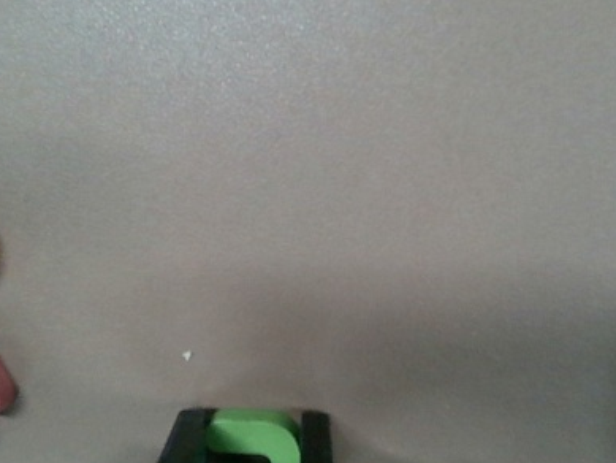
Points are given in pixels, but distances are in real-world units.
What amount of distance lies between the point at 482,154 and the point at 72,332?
0.114m

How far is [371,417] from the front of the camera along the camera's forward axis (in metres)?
0.156

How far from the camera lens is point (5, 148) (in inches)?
6.15

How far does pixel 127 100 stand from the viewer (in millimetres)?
153

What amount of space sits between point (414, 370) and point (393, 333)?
1.1cm

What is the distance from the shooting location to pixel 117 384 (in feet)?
0.526

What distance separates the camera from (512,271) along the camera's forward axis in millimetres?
149

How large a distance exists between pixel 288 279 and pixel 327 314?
0.042 feet

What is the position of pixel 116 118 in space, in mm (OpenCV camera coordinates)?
(-48, -29, 153)

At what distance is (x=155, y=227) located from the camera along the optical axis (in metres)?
0.155

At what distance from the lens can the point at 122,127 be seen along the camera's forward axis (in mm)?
153

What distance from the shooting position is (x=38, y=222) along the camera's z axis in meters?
0.158

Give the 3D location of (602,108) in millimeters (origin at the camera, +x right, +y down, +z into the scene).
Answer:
(69, -29, 144)

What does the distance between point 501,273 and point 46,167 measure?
0.117m

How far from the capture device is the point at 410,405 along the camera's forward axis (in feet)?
0.507

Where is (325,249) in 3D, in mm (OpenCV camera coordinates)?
(4, 5, 152)

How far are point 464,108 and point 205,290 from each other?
0.256 feet
